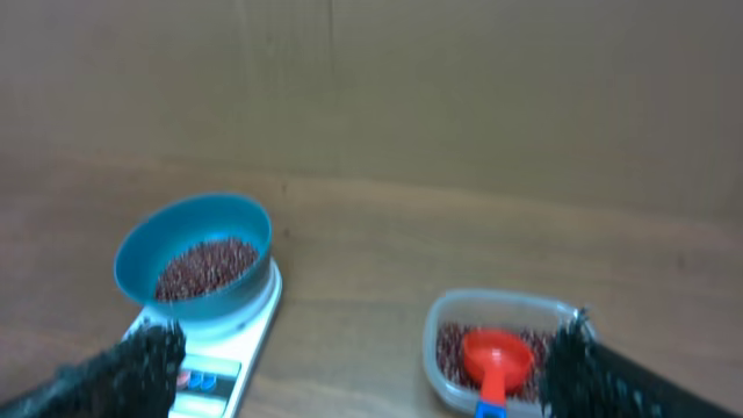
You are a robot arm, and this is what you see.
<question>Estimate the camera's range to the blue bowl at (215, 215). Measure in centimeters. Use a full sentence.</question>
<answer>In this image, the depth of the blue bowl at (215, 215) is roughly 49 cm.</answer>
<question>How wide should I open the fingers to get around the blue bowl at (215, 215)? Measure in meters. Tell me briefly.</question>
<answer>Measured across, the blue bowl at (215, 215) comes to 0.17 m.</answer>
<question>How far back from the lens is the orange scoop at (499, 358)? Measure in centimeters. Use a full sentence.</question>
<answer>Relative to the camera, the orange scoop at (499, 358) sits at a depth of 36 cm.</answer>
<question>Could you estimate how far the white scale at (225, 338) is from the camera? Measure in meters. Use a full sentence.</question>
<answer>Seen from the camera, the white scale at (225, 338) lies at a depth of 0.41 m.</answer>
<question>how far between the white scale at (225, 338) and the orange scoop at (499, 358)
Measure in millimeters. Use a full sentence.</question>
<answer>The segment joining the white scale at (225, 338) and the orange scoop at (499, 358) has a length of 288 mm.</answer>
